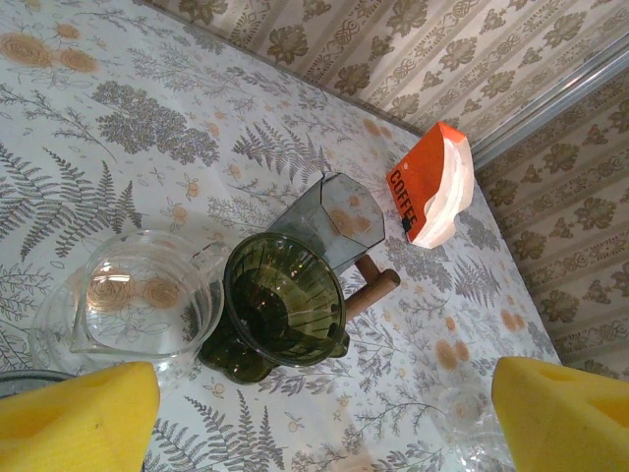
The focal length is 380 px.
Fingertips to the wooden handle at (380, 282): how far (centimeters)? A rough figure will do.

About 27 cm straight-line.

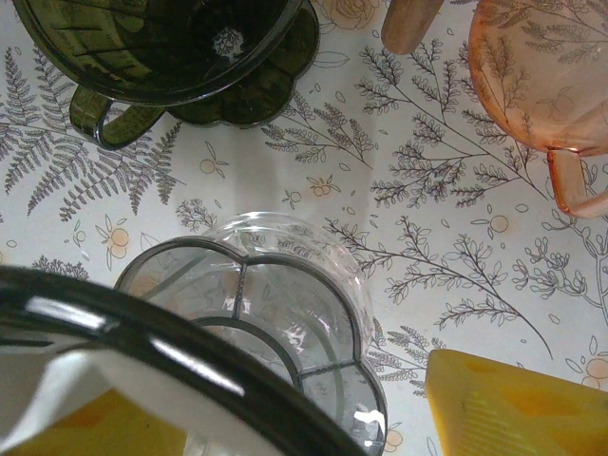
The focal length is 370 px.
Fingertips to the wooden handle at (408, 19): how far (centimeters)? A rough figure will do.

About 14 cm straight-line.

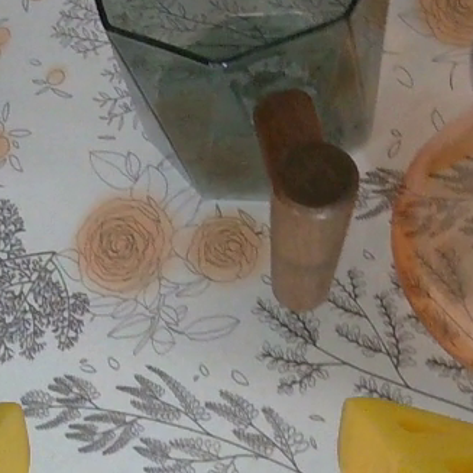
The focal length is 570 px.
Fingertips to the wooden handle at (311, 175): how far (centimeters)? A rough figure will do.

About 6 cm straight-line.

